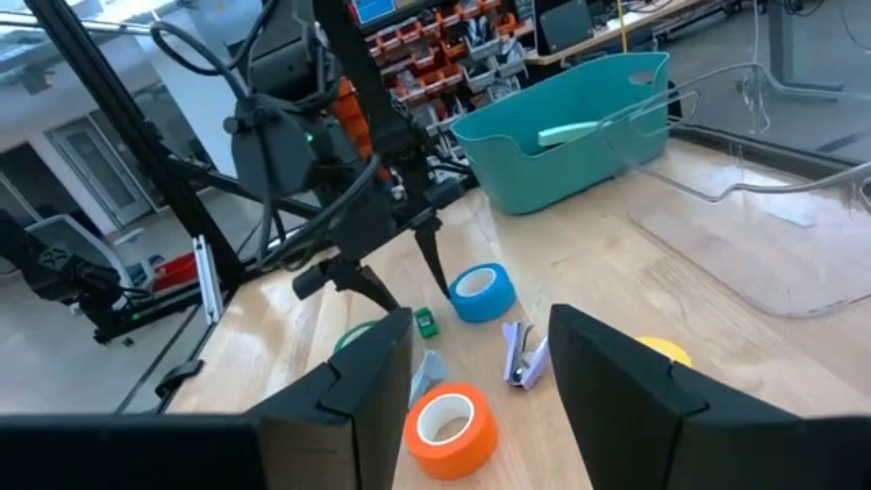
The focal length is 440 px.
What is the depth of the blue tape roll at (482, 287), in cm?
41.9
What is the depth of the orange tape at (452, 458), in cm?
29.5
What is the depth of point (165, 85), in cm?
479.6
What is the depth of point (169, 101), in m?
4.855
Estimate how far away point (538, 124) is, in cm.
70.5
